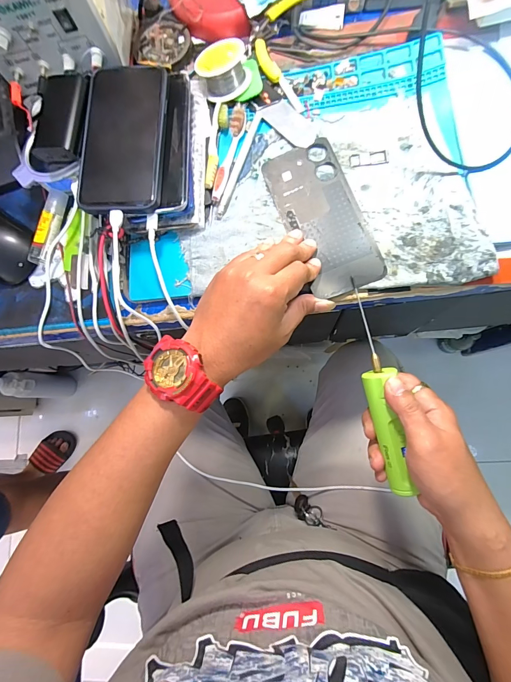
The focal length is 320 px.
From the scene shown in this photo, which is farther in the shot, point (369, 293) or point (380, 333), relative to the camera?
point (380, 333)

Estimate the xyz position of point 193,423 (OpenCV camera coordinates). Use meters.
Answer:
(-0.055, 0.073, 0.290)

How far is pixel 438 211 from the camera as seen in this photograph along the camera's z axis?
0.314m

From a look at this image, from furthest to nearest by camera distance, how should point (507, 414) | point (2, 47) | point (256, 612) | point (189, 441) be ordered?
point (507, 414) → point (189, 441) → point (2, 47) → point (256, 612)

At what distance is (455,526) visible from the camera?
273 millimetres

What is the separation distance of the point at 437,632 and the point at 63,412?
1367 mm

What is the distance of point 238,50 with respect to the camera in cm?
33.8

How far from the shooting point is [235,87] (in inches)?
14.13

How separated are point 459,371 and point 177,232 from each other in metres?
1.097

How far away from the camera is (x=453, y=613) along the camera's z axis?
1.124 ft

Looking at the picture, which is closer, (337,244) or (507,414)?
(337,244)

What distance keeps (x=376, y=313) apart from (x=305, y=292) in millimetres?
262

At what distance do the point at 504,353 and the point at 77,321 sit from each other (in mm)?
1195

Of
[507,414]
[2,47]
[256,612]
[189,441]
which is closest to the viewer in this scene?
[256,612]

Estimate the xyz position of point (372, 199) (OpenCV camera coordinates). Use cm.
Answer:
(11.9, -14.3, 33.0)

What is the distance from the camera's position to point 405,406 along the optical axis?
11.16 inches

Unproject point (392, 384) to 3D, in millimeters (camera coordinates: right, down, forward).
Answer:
(123, 39, 292)

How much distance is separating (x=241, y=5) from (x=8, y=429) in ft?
5.213

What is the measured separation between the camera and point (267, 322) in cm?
27.1

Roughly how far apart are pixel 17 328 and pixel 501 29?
61.8cm

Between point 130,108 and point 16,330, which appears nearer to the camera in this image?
point 130,108

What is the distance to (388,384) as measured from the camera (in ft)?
0.962

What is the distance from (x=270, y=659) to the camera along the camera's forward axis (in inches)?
10.21
